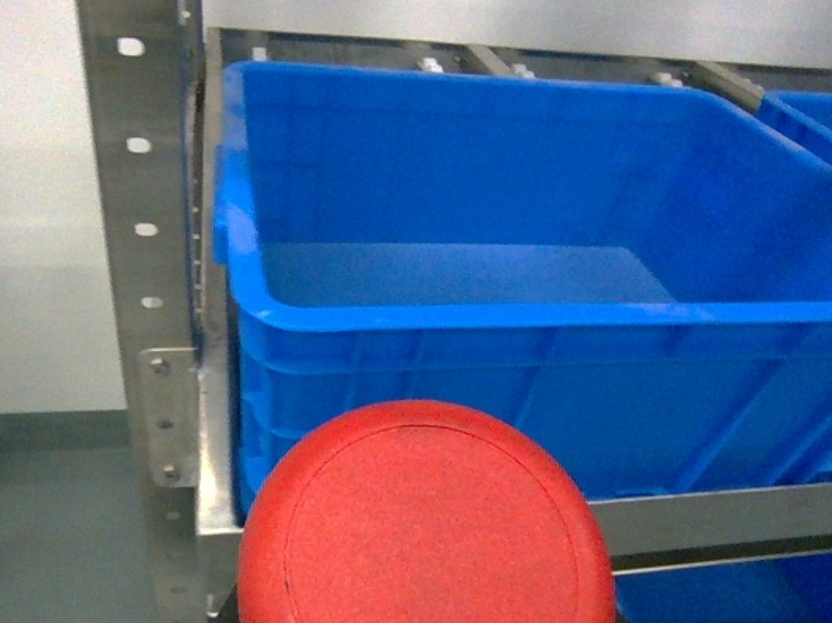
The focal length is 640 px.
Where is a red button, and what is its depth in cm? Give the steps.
Location: (424, 576)
Edge pixels: (239, 572), (611, 572)
Size in the image = 611 - 239 = 372 px
Actual size: about 3.7 cm
Depth = focal length * actual size / size in the image = 640 * 3.7 / 372 = 6.4 cm
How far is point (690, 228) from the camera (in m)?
0.593
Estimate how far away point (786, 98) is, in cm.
59.2
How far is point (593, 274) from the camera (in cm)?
61.8
